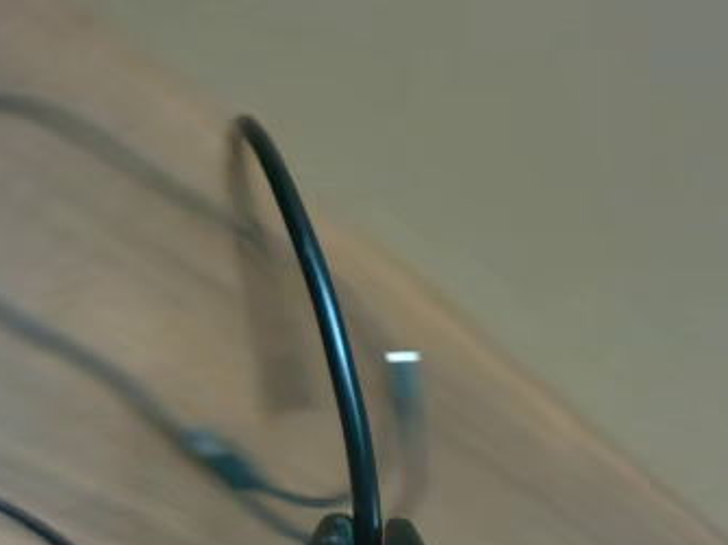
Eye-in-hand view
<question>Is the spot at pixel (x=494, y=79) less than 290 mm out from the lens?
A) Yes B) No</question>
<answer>B) No</answer>
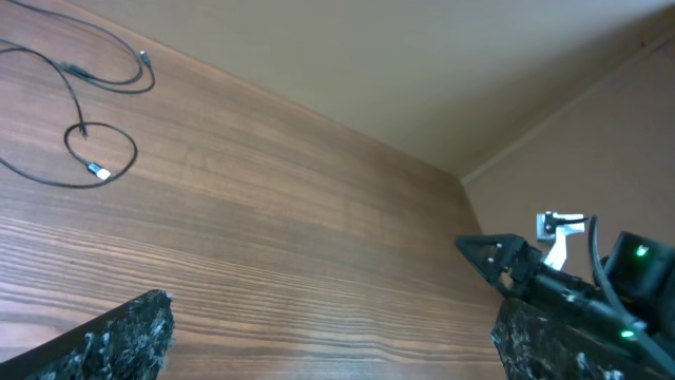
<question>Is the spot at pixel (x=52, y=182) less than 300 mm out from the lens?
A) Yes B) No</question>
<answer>B) No</answer>
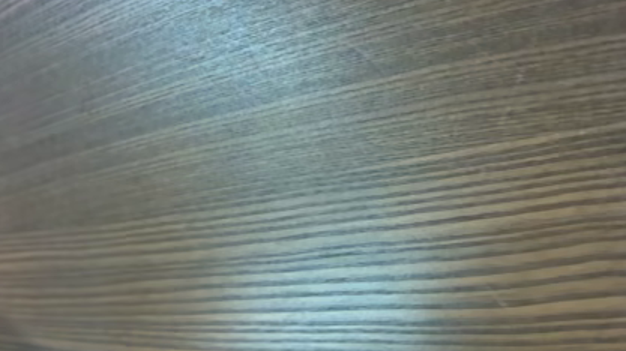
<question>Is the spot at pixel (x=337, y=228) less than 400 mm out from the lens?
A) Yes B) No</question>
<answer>A) Yes</answer>
